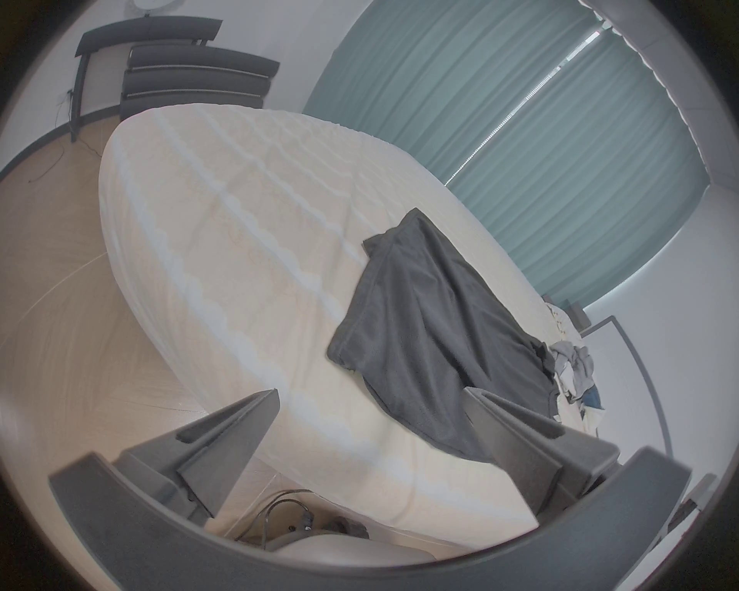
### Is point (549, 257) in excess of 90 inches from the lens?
No

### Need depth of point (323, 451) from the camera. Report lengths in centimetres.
10.8

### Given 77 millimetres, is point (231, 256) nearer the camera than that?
No

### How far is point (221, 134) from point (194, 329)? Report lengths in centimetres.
29.3

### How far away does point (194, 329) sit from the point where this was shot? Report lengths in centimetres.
10.3

